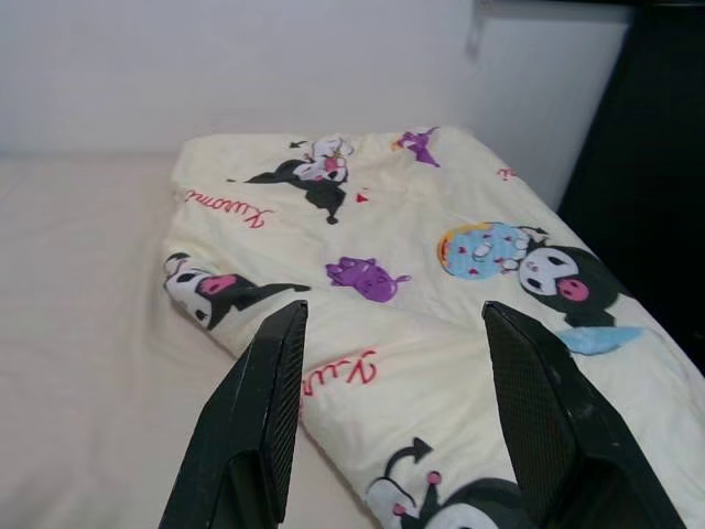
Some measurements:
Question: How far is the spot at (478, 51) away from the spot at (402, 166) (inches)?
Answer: It's about 12.9 in.

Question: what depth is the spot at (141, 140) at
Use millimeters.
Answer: 921 mm.

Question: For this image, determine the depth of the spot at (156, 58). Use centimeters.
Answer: I'd say 84.3 cm.

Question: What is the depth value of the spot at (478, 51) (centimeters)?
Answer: The depth is 94.5 cm.

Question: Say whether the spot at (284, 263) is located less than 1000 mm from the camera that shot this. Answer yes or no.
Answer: Yes

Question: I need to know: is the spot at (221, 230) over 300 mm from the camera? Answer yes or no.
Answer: Yes

